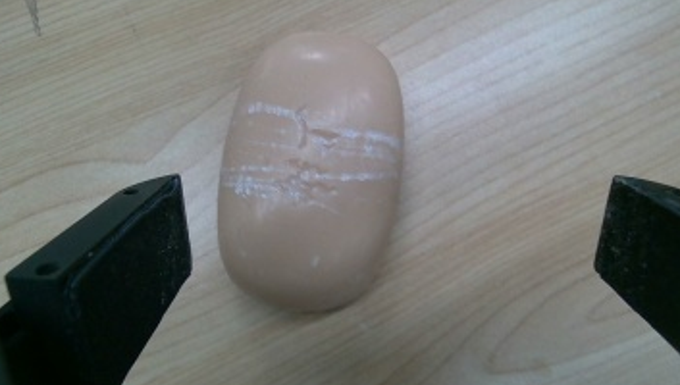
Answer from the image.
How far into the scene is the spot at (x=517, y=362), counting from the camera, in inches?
That's 5.6 in.
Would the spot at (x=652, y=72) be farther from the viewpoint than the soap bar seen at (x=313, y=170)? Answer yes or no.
yes
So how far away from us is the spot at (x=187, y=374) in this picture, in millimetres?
147 mm.
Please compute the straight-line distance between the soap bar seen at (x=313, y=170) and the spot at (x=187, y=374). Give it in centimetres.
It's about 8.6 cm.
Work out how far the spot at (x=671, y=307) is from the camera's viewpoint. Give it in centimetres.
Estimated at 7.6 cm.
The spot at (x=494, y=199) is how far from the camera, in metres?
Approximately 0.149 m.
